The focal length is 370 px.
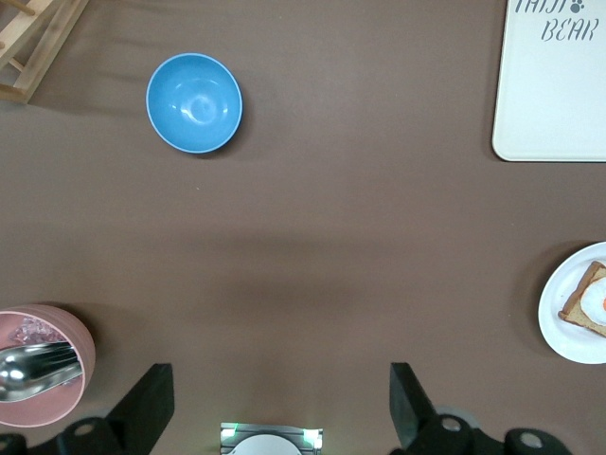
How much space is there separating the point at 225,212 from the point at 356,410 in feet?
1.435

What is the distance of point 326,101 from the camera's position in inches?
22.22

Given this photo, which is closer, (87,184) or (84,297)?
(87,184)

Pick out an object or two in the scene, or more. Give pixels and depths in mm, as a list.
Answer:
- round white plate (561, 327): 638 mm

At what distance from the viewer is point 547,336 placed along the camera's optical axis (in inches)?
24.64

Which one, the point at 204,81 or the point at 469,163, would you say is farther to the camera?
the point at 469,163

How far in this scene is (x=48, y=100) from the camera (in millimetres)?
557

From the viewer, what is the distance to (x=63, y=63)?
21.47 inches

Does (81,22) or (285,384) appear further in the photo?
(285,384)

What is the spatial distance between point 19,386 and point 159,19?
600mm

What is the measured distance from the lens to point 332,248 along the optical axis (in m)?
0.615

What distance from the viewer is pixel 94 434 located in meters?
0.101

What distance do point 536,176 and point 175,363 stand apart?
0.696 metres

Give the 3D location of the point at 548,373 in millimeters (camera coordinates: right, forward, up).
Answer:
(449, 673, -263)

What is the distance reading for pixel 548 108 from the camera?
0.570 m

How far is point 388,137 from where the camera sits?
1.896 ft

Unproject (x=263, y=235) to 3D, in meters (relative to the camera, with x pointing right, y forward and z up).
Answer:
(-0.070, 0.608, -0.006)

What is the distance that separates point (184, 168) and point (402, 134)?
351mm
